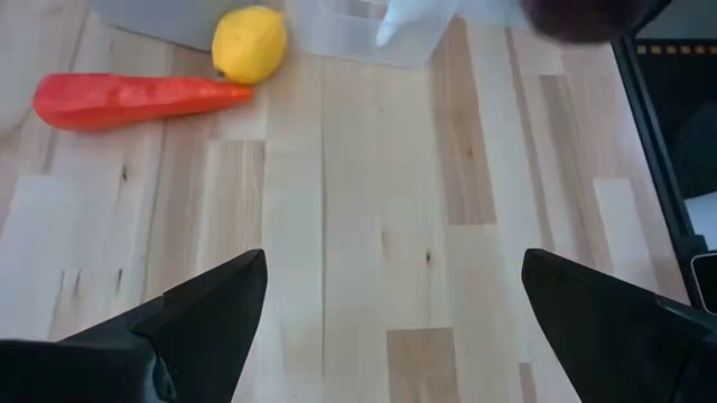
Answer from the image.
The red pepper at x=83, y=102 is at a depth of 0.249 m.
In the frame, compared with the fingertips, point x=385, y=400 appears lower.
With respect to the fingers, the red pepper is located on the left.
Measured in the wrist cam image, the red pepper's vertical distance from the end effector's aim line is 0.038 m up.
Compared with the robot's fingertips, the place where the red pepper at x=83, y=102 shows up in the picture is higher.
